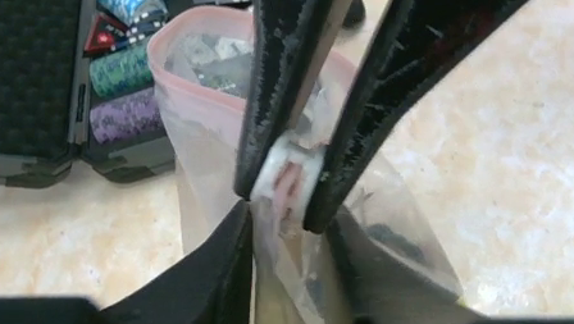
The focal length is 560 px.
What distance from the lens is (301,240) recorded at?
0.11 m

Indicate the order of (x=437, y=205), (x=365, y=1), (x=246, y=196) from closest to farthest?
(x=246, y=196), (x=437, y=205), (x=365, y=1)

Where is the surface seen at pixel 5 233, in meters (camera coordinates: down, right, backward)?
(0.066, -0.259, -0.510)

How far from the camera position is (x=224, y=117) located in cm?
14.7

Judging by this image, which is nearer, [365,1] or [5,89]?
[5,89]

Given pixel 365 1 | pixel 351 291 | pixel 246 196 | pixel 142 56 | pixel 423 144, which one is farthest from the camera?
pixel 365 1

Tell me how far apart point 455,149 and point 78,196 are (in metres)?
0.33

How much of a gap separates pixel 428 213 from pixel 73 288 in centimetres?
29.3

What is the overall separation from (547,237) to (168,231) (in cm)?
29.0

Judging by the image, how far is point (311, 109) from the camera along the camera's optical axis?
10.6cm

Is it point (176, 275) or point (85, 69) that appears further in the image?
point (85, 69)

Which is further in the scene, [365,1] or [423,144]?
[365,1]

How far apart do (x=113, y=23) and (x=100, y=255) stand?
0.730 feet

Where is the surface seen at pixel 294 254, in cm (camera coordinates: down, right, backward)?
(1.9, 0.1, -11.6)

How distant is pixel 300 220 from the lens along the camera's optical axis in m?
0.11

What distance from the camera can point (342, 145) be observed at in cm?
9.5

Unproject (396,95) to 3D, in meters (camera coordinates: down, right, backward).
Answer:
(-0.010, 0.016, -0.083)

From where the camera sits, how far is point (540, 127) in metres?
0.42

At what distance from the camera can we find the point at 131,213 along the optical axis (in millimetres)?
484

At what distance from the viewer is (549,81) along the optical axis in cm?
43.9

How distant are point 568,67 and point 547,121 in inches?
2.18

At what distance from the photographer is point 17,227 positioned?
511 millimetres

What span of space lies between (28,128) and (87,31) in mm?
121
